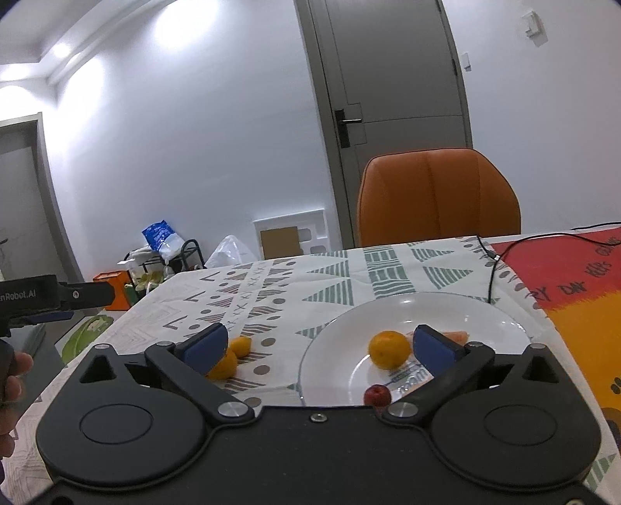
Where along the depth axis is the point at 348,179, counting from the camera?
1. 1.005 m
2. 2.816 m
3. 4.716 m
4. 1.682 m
4
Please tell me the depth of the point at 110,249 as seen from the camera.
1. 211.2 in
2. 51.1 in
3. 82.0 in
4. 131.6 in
3
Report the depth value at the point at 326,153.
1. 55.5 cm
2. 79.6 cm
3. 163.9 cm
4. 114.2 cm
3
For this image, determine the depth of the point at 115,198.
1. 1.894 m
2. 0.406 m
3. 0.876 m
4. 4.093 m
1
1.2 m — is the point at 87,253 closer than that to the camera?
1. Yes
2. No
2
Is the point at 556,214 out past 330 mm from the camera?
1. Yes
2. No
1
